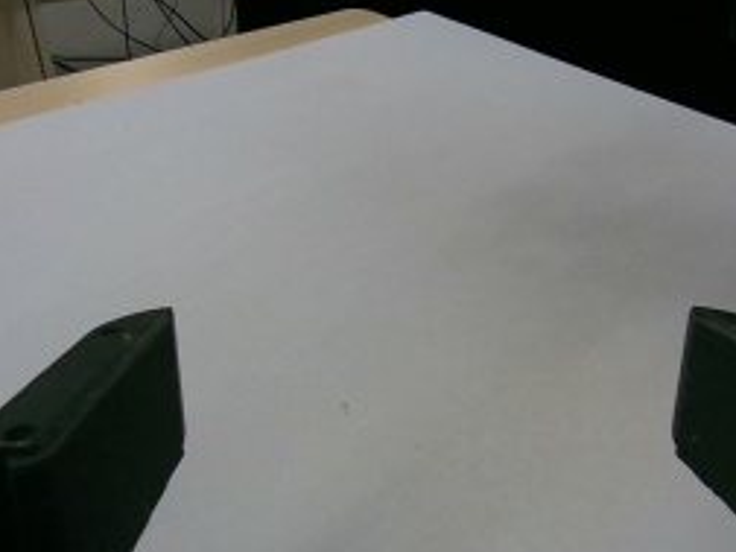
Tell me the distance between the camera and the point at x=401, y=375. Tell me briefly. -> The point at x=401, y=375 is at a depth of 28.9cm.
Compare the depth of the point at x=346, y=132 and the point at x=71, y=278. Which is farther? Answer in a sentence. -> In terms of distance to the camera, between the point at x=346, y=132 and the point at x=71, y=278 the larger belongs to the point at x=346, y=132.
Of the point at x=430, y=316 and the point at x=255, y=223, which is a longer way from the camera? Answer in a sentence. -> Of the point at x=430, y=316 and the point at x=255, y=223, the camera is farther from the point at x=255, y=223.
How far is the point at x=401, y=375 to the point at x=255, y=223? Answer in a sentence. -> The distance separating the point at x=401, y=375 and the point at x=255, y=223 is roughly 13.8cm.
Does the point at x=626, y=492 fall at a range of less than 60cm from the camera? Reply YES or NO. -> YES
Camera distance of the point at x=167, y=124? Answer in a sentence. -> In this image, the depth of the point at x=167, y=124 is roughly 45.5cm.
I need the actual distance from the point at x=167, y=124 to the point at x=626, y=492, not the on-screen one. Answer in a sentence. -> The actual distance between the point at x=167, y=124 and the point at x=626, y=492 is close to 37.4cm.
